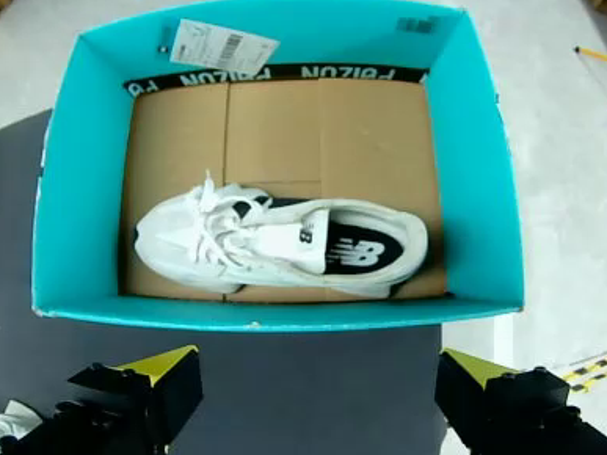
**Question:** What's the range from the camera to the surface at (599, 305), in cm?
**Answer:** 106.5cm.

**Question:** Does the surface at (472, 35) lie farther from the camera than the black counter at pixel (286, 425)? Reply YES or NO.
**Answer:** NO.

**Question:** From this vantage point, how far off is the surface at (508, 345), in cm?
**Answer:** 107.2cm.

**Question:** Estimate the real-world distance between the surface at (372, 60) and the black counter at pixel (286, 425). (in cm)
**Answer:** 44.1cm.

